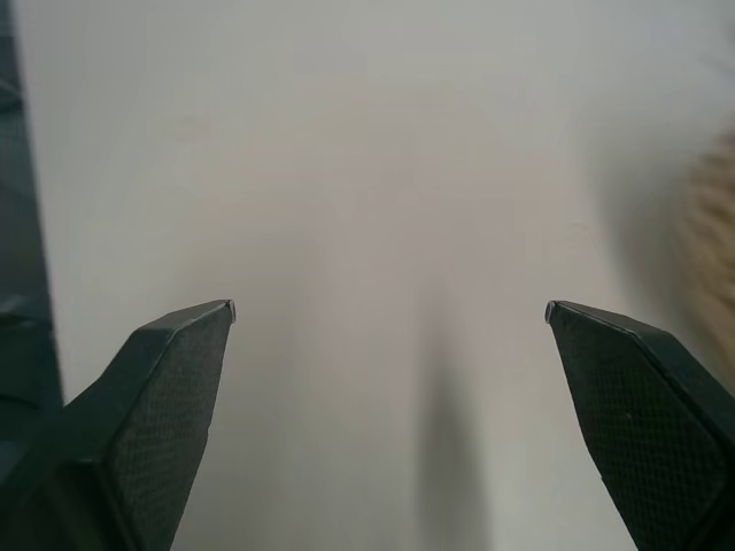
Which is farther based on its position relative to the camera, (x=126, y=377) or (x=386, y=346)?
(x=386, y=346)

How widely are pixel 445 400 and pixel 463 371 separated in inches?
0.50

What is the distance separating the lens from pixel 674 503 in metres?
0.06

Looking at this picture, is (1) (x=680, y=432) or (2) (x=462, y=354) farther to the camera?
(2) (x=462, y=354)

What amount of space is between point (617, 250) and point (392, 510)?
141 mm

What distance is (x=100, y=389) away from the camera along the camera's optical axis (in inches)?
2.45

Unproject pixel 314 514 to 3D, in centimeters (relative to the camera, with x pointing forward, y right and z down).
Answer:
(12.2, -1.3, 6.5)

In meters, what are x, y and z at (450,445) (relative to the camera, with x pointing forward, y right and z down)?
(0.143, 0.028, 0.054)

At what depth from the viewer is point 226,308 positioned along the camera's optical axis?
100 millimetres

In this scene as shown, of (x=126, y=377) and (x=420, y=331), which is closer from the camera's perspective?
(x=126, y=377)

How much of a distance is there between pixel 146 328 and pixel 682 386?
0.269 ft

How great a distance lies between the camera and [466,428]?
14.6 cm

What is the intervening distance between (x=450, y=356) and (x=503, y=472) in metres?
0.04

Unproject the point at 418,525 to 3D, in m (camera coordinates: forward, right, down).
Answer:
(0.129, 0.016, 0.072)

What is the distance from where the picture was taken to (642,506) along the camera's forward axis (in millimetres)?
68

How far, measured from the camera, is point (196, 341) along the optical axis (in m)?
0.08

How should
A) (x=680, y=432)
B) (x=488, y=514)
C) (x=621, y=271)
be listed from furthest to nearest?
(x=621, y=271), (x=488, y=514), (x=680, y=432)

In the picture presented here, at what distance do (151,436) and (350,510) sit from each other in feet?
0.27

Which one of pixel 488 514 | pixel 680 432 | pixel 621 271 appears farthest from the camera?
pixel 621 271

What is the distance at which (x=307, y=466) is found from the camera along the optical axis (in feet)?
0.42

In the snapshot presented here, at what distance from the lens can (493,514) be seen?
0.13 metres

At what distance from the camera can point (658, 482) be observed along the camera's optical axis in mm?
66

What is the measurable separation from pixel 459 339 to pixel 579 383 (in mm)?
75
